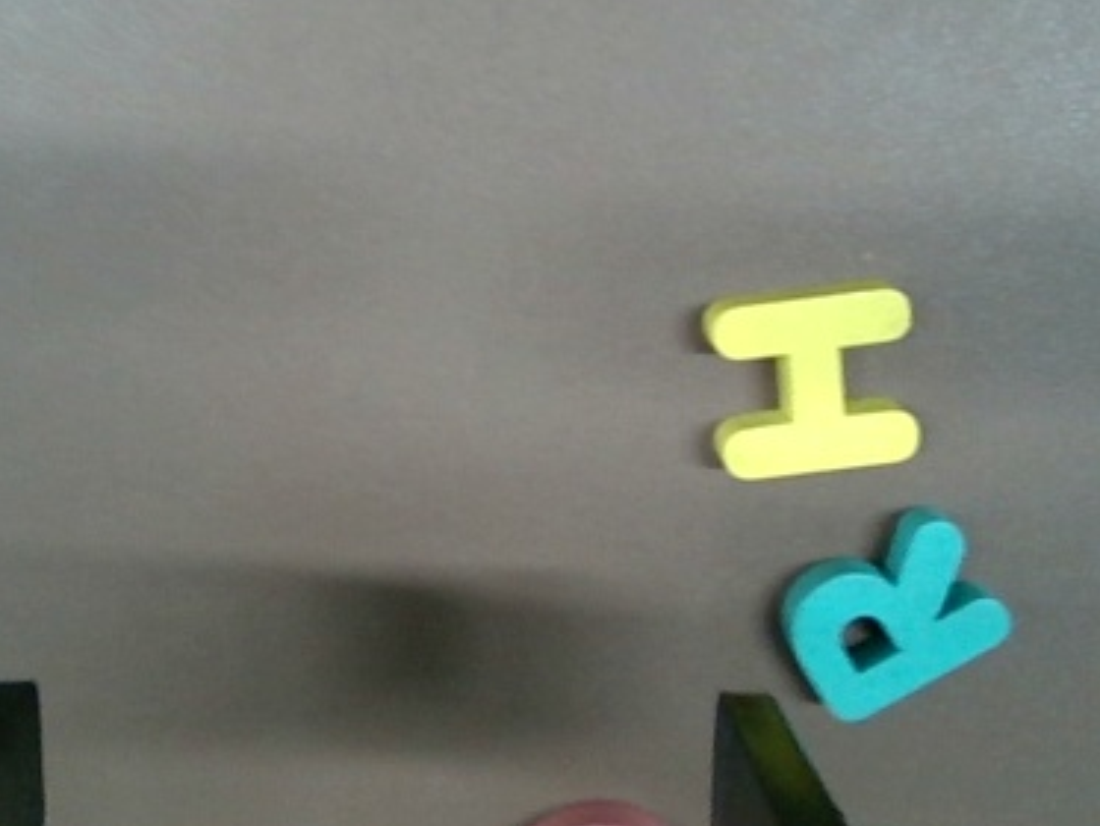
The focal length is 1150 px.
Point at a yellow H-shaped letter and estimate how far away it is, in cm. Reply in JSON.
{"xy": [818, 429], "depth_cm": 18.6}
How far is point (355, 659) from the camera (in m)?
0.204
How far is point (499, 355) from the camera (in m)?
0.194
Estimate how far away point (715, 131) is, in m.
0.187
